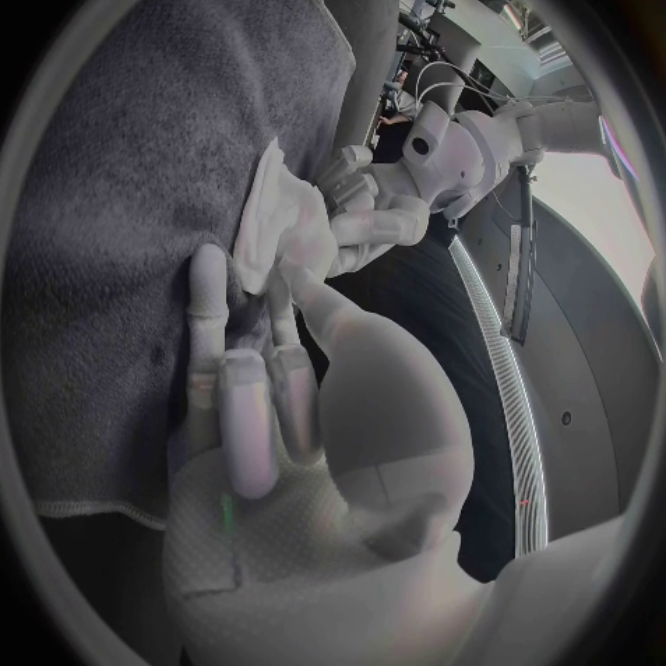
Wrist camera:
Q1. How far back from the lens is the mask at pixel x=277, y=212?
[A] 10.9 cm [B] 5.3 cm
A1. [A]

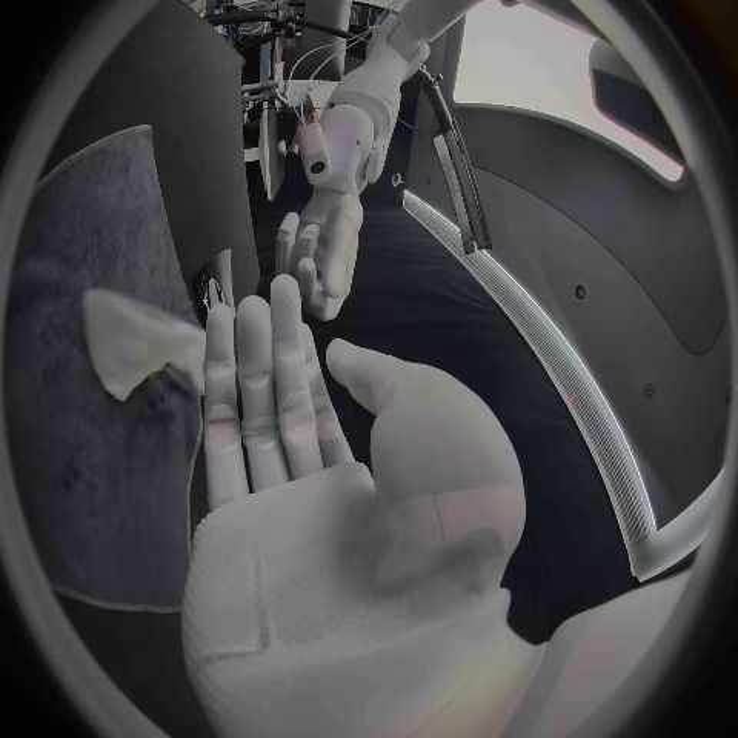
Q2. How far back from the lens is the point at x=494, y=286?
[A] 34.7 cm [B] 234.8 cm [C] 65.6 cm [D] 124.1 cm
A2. [D]

